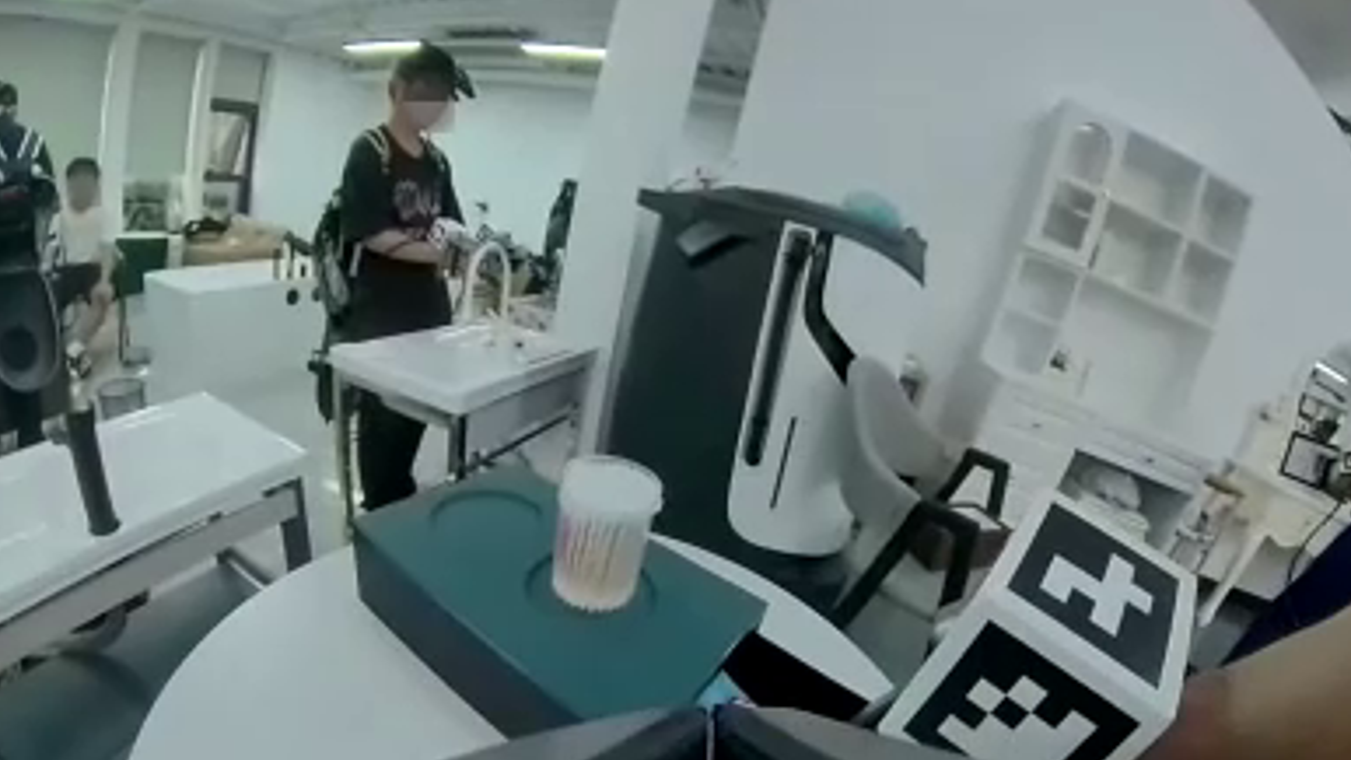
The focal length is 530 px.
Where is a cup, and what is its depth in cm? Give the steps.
Location: (607, 506)
Opposite edges: (559, 527), (645, 544)
Apparent size = √((645 - 559)² + (544 - 527)²) = 88 px
Real size ≈ 5.0 cm
Distance = focal length × real size / apparent size = 530 × 5.0 / 88 = 30.1 cm
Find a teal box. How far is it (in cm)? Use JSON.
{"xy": [456, 569], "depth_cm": 30.9}
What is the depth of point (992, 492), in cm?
128.5
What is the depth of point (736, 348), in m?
1.248
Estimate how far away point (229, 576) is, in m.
0.938
